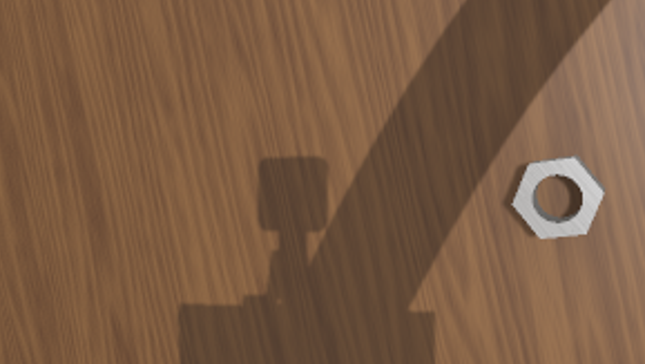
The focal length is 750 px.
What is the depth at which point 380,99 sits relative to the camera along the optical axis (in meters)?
0.43

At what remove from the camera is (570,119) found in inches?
15.47

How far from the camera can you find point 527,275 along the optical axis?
40.8cm

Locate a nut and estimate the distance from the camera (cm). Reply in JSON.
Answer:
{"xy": [545, 219], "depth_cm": 38.2}

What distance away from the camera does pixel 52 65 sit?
1.696 ft

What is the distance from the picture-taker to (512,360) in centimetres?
41.6
